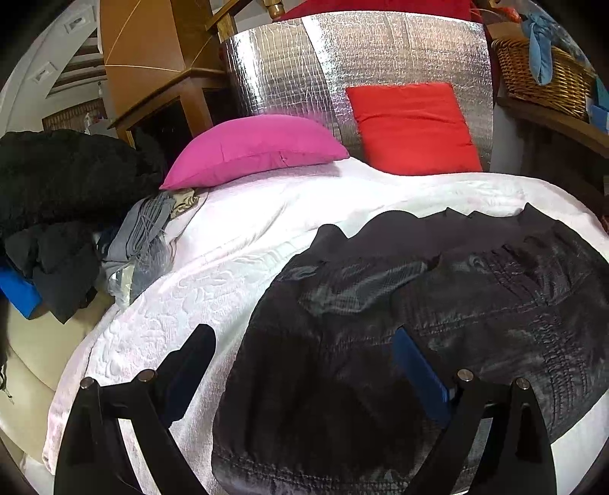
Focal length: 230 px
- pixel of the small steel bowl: no small steel bowl visible
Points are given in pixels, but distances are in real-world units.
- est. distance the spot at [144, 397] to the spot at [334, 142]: 531 millimeters
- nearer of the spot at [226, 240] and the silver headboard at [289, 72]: the spot at [226, 240]
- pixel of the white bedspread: [228, 266]
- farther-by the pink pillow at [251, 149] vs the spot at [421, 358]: 376 millimeters
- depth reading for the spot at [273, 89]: 716 millimeters
